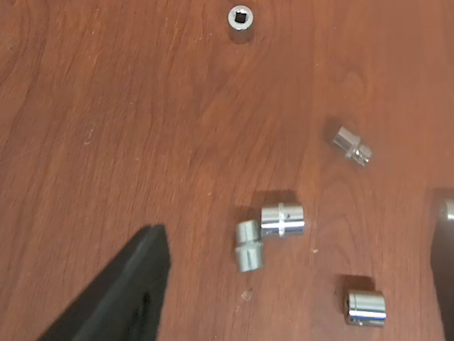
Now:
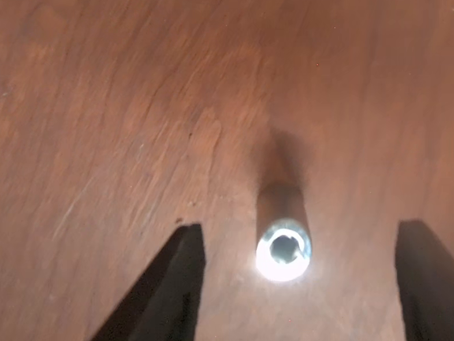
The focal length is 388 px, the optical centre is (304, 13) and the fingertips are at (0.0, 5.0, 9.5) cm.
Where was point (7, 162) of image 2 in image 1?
[101, 40]
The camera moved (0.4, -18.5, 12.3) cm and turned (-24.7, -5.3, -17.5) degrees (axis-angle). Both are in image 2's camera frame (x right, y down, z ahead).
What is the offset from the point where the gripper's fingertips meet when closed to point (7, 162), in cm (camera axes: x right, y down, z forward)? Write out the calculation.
Match in image 1: (101, 40)
Lens distortion: small
With the camera's turn undone = (101, 40) rotated by (24.7, 5.3, 17.5) degrees = (155, -192)
Parallax in y = -192 − 162 = -354 px
Pixels from centre = -192 − 13 = -205 px
Depth = (focal length × move down − pixels from centre × move ahead) / parallax = (388 × (-18.5) − (-205) × 12.3) / (-354) = (-7178 − (-2521.5)) / (-354) = -4656.5 / (-354) = 13.2 cm
Right of the camera ≈ -10.1 cm
Down from the camera ≈ 4.8 cm
From the fingertips = (right, down, depth) − fingertips = (-10.1, 4.8, 13.2) − (0.0, 5.0, 9.5) = (-10.1, -0.2, 3.7) cm
Would the fingertips close on that exact spot? no
